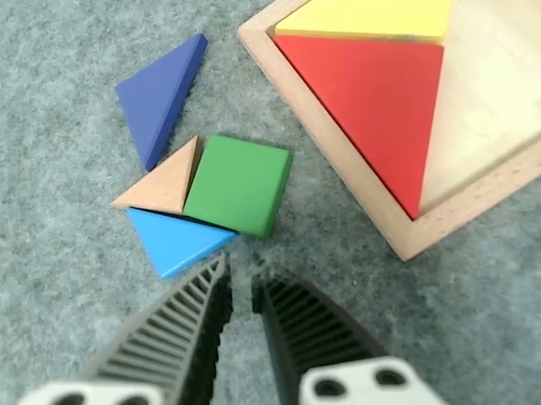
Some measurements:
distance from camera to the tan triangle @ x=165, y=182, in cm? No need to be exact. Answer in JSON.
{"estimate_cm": 16}
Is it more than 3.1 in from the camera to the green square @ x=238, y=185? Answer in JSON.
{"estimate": true}
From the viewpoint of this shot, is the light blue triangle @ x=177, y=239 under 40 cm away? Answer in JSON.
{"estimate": true}
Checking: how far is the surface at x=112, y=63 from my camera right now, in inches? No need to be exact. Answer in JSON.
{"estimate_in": 8}
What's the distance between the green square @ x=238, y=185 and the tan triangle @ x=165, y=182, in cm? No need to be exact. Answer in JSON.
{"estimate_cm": 3}
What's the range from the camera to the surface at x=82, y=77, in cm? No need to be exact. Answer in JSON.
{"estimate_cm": 20}
